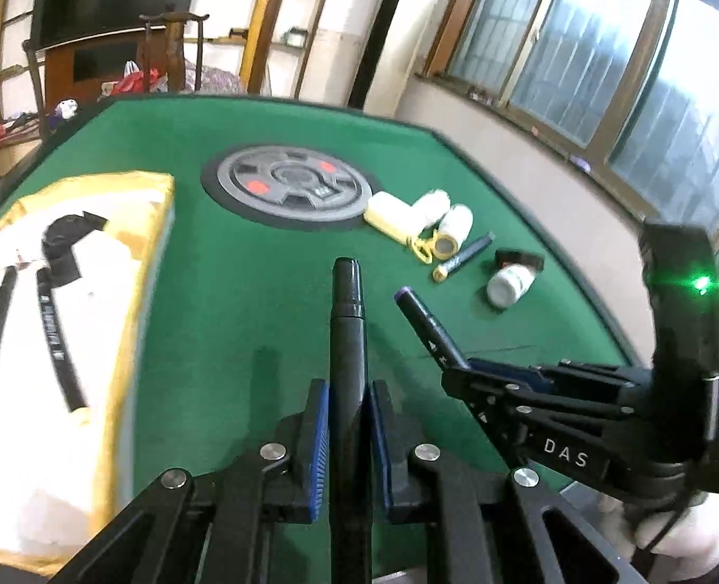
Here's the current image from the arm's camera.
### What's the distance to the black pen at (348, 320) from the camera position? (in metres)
0.128 m

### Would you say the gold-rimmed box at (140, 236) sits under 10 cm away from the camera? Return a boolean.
false

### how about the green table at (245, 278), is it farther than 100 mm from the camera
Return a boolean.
true

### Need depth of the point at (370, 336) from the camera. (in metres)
0.234 m

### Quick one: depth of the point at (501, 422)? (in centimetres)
14.4 cm

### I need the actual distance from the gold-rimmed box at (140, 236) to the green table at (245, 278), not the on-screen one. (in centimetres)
8.9 cm

